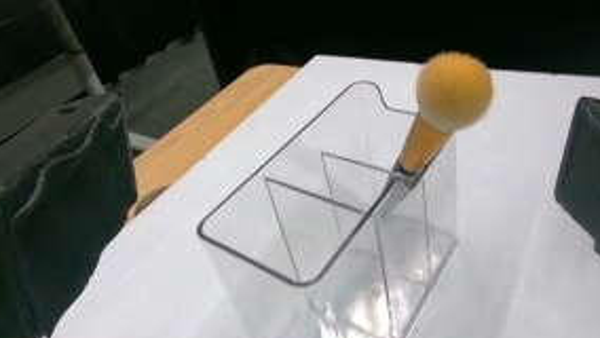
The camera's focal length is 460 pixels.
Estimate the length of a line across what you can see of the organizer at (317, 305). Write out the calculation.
Real size: about 13.4 cm
Edges: (252, 337), (453, 150)
Apparent size = sqrt((453 - 252)^2 + (337 - 150)^2) = 275 px
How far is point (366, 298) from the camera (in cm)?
19.0
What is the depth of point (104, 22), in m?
2.199
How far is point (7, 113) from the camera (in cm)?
150.6
